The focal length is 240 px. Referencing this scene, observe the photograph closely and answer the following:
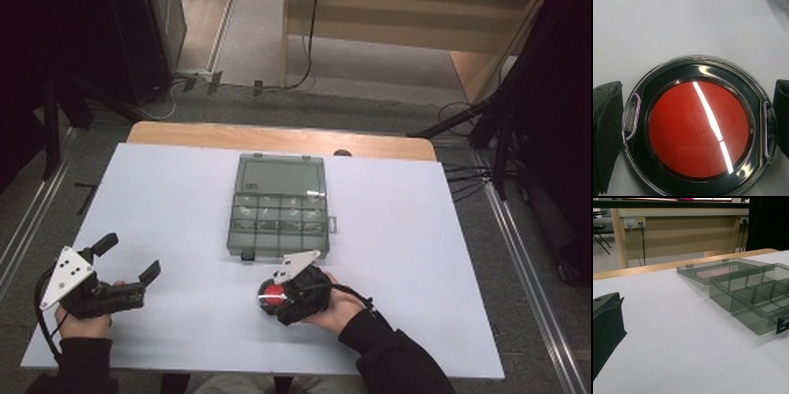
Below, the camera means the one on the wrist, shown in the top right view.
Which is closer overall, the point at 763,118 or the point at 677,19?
the point at 763,118

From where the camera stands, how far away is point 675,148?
0.09m

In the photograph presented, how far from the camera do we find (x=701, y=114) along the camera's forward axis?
9.9cm

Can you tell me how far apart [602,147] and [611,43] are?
0.216 feet

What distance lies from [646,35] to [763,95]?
64 millimetres

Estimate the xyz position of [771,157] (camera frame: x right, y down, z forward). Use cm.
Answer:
(3.1, 2.3, 9.2)

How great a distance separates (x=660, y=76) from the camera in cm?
10.2

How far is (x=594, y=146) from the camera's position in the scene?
0.06 meters

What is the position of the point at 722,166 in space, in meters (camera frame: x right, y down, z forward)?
(0.012, 0.026, 0.091)

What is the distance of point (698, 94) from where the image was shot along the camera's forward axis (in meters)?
0.10

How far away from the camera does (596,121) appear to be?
6.6 cm

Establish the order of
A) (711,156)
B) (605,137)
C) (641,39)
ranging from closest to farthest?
(605,137)
(711,156)
(641,39)

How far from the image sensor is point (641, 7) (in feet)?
0.42

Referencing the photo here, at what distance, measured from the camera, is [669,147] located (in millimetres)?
93

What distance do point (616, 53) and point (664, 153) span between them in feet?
0.18

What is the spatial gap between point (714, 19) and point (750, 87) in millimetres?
48

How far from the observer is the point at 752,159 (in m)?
0.09

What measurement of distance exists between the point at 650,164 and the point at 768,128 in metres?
0.05

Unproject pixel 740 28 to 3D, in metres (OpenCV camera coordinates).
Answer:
(0.025, -0.035, 0.125)

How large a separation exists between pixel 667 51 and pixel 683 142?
47 mm

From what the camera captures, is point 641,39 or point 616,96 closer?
point 616,96

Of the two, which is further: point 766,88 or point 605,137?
point 766,88

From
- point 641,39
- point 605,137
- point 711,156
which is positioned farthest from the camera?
point 641,39
